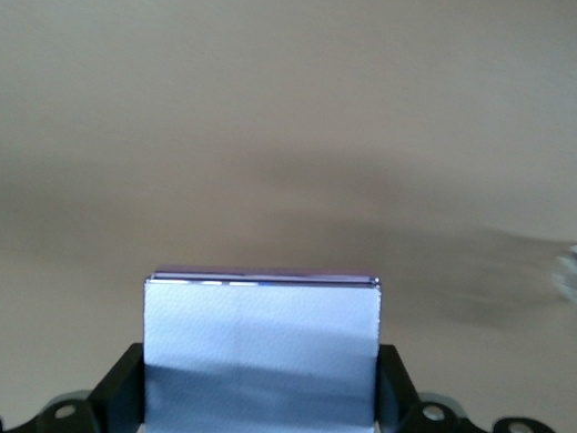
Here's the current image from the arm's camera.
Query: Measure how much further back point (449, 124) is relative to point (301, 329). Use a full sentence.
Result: The depth gap between point (301, 329) and the farther point (449, 124) is 23.9 cm.
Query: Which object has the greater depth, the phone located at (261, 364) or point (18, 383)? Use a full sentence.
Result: Of the pair the phone located at (261, 364) and point (18, 383), the one farther out is point (18, 383).
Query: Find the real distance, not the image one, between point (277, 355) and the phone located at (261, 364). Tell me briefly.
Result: Straight-line distance, point (277, 355) to the phone located at (261, 364): 0.6 cm.
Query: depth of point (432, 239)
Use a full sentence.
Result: The camera sees point (432, 239) at a depth of 41.0 cm.
